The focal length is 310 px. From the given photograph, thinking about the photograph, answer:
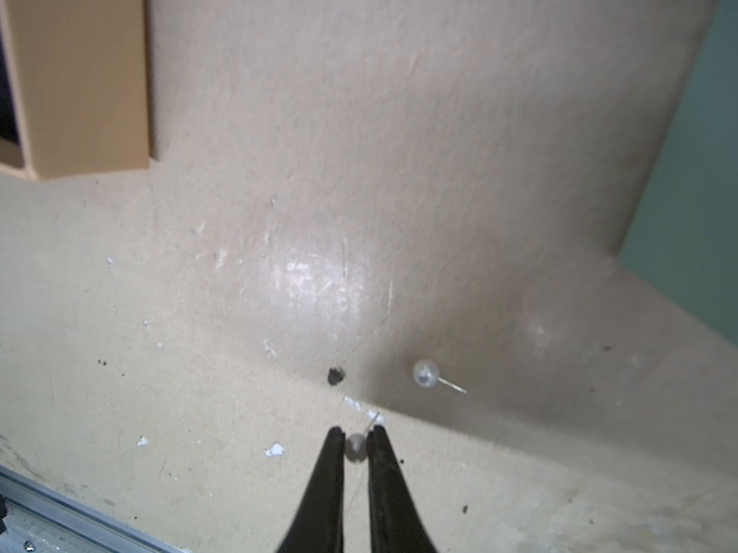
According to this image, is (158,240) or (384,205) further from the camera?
(158,240)

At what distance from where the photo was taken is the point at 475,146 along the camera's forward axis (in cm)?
7.5

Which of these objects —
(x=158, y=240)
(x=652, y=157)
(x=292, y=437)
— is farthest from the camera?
(x=292, y=437)

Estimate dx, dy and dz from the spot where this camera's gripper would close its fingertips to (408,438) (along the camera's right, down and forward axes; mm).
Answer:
(18, 5, 19)

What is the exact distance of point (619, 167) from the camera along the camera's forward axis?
70 mm

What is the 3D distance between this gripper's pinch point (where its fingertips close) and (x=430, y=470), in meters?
0.038

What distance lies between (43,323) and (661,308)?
0.775ft

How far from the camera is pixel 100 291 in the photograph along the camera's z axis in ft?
0.409

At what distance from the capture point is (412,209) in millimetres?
84

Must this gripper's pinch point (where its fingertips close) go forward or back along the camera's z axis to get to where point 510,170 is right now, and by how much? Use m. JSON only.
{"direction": "back", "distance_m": 0.020}

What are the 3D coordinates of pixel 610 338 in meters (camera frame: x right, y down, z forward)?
(0.064, 0.015, 0.086)

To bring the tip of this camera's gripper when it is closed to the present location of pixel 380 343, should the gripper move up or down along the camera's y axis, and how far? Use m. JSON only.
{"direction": "up", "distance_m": 0.030}

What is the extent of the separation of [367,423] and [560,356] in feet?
0.223

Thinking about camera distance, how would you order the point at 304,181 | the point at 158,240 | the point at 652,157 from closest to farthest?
1. the point at 652,157
2. the point at 304,181
3. the point at 158,240

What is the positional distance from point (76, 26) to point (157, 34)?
2.1 centimetres

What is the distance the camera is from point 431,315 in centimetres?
9.5

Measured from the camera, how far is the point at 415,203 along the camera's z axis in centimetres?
8.3

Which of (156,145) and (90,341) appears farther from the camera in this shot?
(90,341)

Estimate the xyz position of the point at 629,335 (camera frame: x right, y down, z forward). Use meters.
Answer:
(0.068, 0.014, 0.084)

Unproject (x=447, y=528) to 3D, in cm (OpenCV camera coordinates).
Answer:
(3.0, 9.2, 12.4)

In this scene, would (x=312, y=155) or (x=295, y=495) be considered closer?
(x=312, y=155)

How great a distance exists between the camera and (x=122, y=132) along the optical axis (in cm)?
8.2

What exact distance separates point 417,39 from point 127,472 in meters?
0.235

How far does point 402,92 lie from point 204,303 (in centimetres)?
9.4

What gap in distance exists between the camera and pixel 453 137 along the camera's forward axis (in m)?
0.075

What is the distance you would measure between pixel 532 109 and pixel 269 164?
0.067m

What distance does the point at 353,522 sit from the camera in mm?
137
